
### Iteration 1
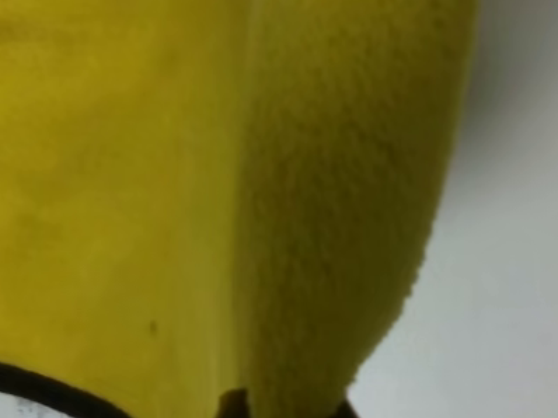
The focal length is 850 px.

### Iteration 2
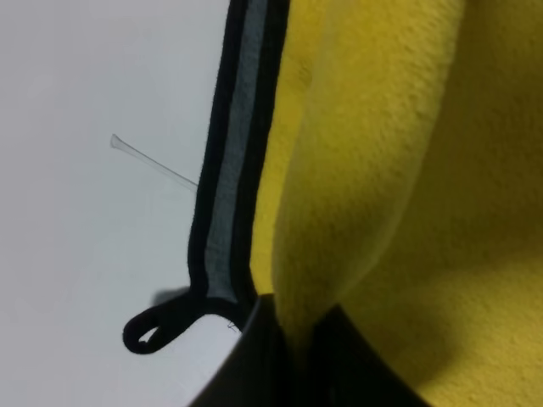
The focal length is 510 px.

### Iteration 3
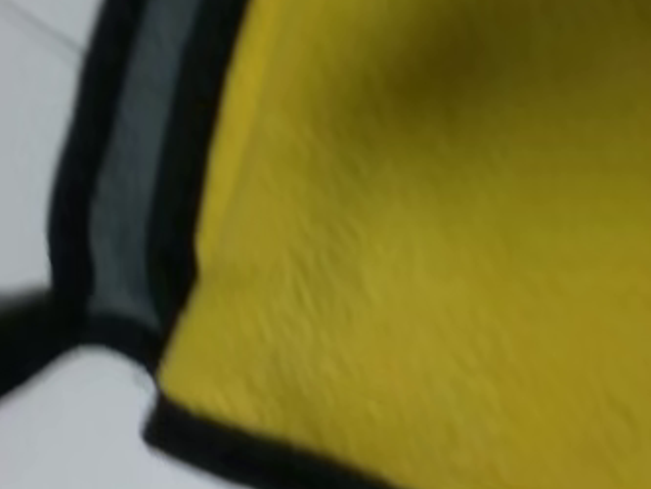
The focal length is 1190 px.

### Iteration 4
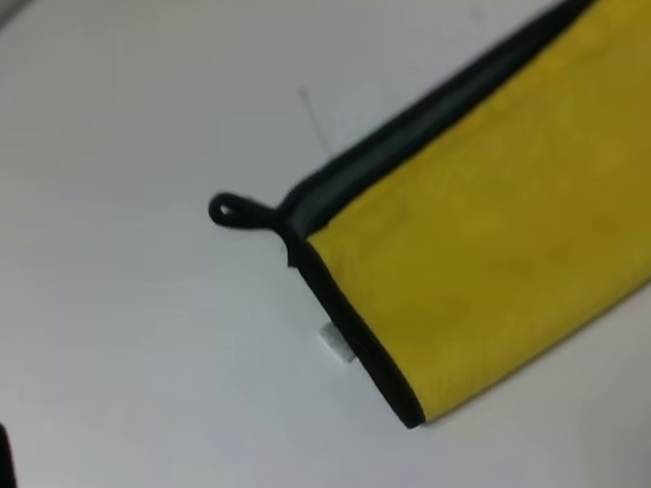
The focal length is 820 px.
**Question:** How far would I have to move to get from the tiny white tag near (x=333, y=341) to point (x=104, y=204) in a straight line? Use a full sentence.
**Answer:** The tiny white tag near (x=333, y=341) and point (x=104, y=204) sit about 16.8 centimeters from each other.

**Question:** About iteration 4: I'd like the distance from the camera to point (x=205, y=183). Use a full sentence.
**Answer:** In camera coordinates, point (x=205, y=183) has a depth of 49.7 centimeters.

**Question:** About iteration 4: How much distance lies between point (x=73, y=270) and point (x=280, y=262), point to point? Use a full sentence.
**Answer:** The real-world distance between point (x=73, y=270) and point (x=280, y=262) is approximately 12.4 centimeters.

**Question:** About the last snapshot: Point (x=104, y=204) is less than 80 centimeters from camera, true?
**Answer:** yes

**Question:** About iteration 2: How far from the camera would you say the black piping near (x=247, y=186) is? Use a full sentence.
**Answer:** The camera depth at the black piping near (x=247, y=186) is 21.6 centimeters.

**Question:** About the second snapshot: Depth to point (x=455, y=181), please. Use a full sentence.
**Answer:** Seen from the camera, point (x=455, y=181) lies at a depth of 17.5 centimeters.

